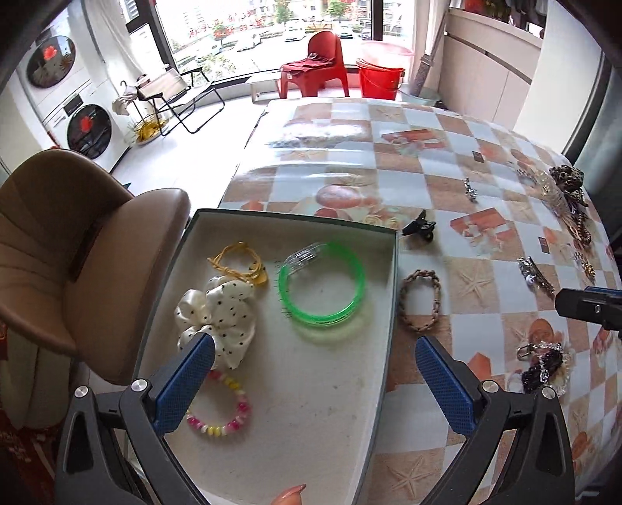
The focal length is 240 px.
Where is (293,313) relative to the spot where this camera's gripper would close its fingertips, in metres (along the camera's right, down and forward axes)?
(-0.017, 0.006, 0.071)

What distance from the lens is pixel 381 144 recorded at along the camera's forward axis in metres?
0.316

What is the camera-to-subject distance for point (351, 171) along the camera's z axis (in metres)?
0.294

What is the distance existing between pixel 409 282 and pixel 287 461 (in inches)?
7.87

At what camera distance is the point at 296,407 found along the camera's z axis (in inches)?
6.83

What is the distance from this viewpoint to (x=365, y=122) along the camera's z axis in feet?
1.125

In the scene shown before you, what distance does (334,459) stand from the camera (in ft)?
0.494

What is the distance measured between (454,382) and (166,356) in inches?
9.52

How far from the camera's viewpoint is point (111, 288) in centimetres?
38.4

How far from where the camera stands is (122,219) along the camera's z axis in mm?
477

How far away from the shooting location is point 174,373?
6.9 centimetres

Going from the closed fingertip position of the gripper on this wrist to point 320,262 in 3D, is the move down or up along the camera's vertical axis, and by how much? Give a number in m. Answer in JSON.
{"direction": "up", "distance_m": 0.038}

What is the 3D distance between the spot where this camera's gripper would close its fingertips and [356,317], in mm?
86

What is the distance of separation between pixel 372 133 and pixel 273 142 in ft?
0.512

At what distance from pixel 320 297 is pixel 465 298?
148 mm

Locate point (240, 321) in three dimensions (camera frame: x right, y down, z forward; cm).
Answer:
(-6.2, 4.7, 19.5)

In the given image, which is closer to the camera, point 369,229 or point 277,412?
point 277,412

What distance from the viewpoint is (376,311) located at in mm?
208

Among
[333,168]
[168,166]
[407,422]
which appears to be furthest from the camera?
[168,166]

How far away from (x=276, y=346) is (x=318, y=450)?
0.328 feet

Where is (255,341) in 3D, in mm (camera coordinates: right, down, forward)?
(-51, 67, 201)

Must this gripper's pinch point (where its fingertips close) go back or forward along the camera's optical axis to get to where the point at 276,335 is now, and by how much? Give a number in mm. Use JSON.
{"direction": "forward", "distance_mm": 72}

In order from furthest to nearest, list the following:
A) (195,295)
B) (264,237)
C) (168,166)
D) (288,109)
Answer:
(168,166) > (288,109) > (264,237) > (195,295)

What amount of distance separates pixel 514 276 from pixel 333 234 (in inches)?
8.76

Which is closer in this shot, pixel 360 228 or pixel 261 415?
pixel 261 415

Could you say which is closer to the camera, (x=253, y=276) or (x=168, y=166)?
(x=253, y=276)

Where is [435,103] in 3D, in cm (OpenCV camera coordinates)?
(91.4, -121.7, 132.2)
